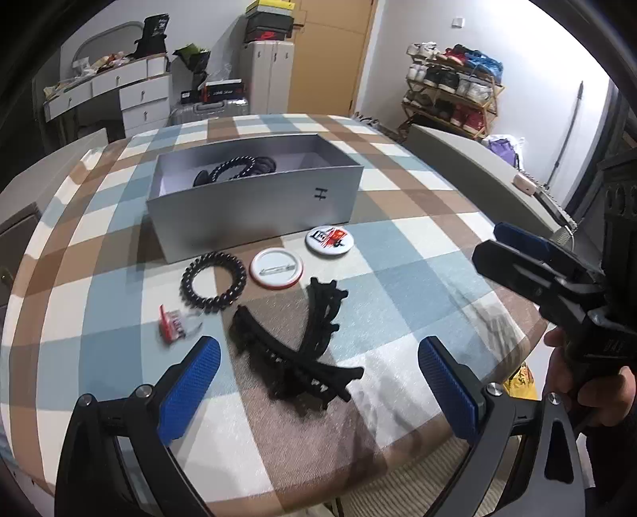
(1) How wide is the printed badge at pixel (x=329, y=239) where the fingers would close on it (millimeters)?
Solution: 44 millimeters
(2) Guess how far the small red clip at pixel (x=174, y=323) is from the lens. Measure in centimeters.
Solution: 13.4 centimeters
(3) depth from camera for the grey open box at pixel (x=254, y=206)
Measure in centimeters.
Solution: 18.3 centimeters
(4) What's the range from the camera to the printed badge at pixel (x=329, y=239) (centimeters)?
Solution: 21.7 centimeters
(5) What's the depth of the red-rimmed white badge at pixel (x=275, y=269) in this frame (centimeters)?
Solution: 18.9 centimeters
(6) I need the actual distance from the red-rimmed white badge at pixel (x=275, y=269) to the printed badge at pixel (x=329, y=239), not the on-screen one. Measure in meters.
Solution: 0.058 meters
